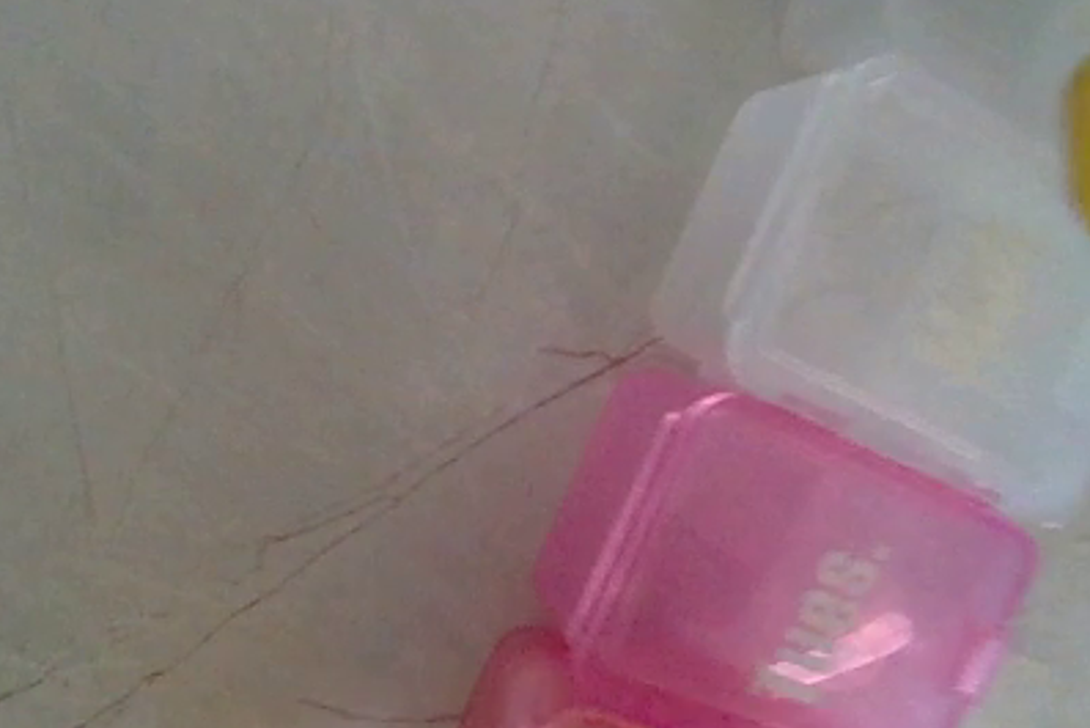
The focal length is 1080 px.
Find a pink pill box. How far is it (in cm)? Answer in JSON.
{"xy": [742, 561], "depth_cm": 9.0}
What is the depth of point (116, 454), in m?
0.097
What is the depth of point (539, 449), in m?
0.107
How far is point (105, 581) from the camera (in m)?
0.099
